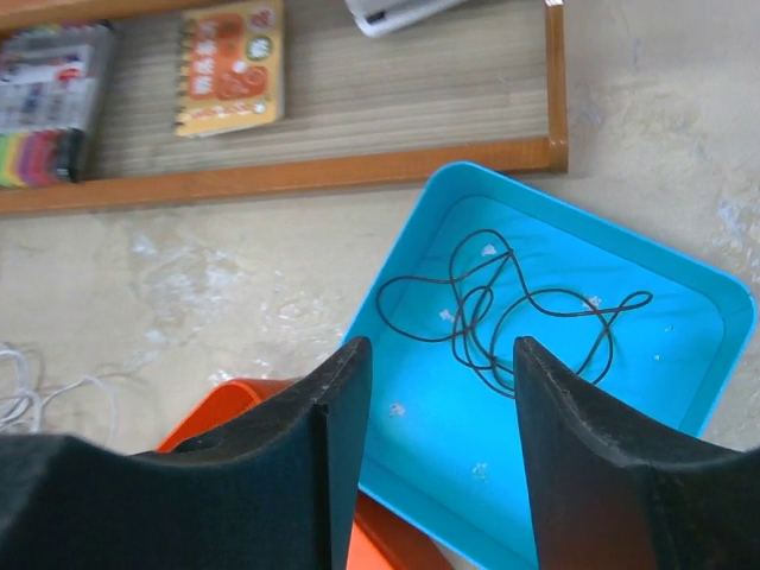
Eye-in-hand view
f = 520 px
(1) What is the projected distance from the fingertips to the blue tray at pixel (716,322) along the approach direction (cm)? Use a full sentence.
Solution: The fingertips would draw level with the blue tray at pixel (716,322) after a forward move of 9.1 cm.
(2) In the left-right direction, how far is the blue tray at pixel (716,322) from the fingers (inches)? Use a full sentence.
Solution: In the left-right direction, the blue tray at pixel (716,322) is displaced from the claw by 6.2 in right.
